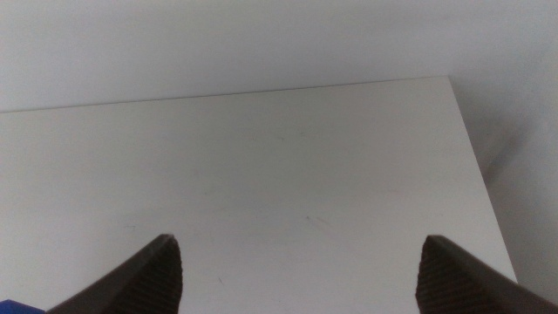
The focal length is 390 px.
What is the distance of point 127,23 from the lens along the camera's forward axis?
0.52 meters

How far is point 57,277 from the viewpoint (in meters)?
0.50

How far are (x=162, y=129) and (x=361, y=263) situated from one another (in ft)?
1.15

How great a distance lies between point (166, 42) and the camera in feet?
1.78

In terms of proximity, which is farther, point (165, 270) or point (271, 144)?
point (271, 144)

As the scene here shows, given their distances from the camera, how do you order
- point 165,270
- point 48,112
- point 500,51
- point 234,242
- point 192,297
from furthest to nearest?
point 48,112
point 500,51
point 234,242
point 192,297
point 165,270

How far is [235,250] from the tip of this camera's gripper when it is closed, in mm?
388

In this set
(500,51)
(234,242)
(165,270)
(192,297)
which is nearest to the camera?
(165,270)

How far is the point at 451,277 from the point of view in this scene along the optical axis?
0.323ft

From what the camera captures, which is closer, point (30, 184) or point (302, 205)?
point (302, 205)

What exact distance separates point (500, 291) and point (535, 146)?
2.195 feet

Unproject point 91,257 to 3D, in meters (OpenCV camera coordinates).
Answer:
(-0.233, 0.127, 0.509)

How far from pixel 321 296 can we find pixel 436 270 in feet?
1.23

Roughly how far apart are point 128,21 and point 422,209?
1.468 ft

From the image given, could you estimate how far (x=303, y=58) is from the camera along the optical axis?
0.57 meters

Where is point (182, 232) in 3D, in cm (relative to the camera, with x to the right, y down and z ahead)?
(-11.8, 9.6, 51.4)

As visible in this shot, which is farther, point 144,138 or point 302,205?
point 144,138

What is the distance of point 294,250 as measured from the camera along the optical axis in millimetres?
487

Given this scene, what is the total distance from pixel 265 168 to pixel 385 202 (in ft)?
0.55

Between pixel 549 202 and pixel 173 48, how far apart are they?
0.61 meters

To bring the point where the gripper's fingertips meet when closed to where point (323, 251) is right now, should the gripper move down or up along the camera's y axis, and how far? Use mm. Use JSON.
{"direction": "down", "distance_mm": 81}

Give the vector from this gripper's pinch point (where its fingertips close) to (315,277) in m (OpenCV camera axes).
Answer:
(0.043, 0.109, 0.349)

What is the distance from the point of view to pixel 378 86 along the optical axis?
0.61 meters

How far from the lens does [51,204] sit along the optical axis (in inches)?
21.90

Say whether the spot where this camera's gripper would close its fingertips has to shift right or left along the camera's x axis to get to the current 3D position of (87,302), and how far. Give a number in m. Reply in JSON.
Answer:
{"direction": "left", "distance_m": 0.044}

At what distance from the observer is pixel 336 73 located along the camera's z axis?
60.1 cm

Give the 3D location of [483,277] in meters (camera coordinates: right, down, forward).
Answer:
(0.048, 0.027, 0.090)
